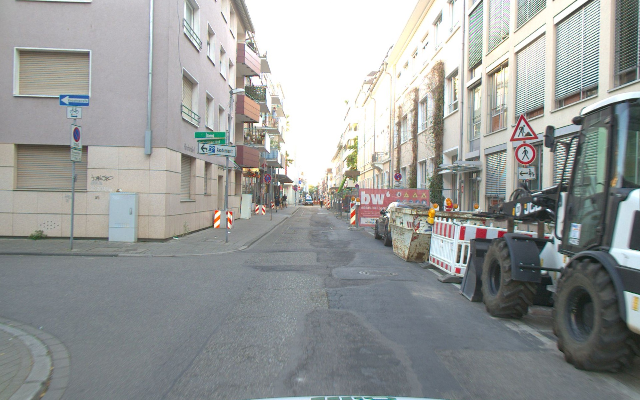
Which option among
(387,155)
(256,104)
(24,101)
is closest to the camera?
(24,101)

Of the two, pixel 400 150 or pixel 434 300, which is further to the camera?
pixel 400 150

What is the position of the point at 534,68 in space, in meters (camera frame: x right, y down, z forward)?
(6.82, -3.99, 17.56)

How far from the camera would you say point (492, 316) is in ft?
23.2

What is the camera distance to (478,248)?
8.27 metres

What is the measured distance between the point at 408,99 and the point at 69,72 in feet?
81.0

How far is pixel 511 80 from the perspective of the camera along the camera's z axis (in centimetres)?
1931

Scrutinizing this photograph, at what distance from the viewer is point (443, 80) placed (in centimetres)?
2933

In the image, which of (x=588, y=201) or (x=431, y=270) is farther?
(x=431, y=270)

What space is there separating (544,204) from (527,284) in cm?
119

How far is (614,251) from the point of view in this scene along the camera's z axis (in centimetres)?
494

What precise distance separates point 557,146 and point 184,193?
1555 centimetres

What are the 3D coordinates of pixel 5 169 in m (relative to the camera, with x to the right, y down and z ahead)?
(-9.72, -0.78, 16.36)

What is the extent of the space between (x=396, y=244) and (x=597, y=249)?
9.99 m

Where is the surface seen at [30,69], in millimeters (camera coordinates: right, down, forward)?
(-9112, -3753, 16611)

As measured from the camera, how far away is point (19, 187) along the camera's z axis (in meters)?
16.6

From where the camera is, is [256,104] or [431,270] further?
[256,104]

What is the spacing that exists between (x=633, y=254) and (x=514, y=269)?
212cm

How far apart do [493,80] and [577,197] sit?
17.3m

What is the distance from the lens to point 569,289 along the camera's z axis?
5.31 m

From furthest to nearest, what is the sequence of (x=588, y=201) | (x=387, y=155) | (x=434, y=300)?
(x=387, y=155), (x=434, y=300), (x=588, y=201)

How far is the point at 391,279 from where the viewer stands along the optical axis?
32.5 ft

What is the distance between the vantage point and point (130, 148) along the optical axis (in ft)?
54.1
